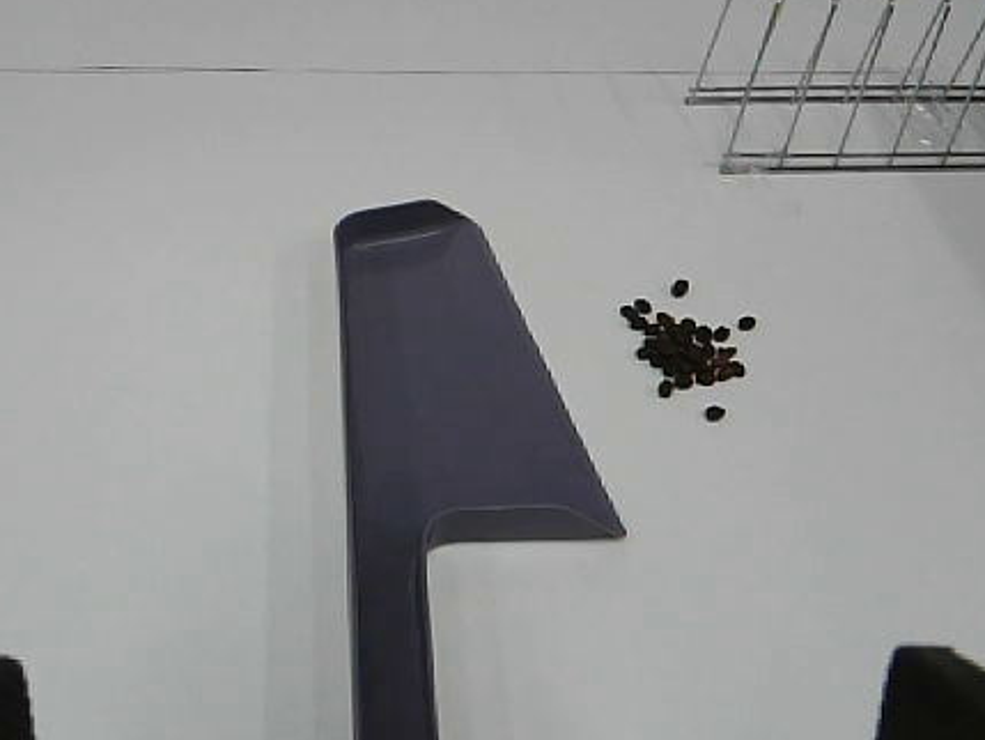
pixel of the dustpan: column 439, row 440
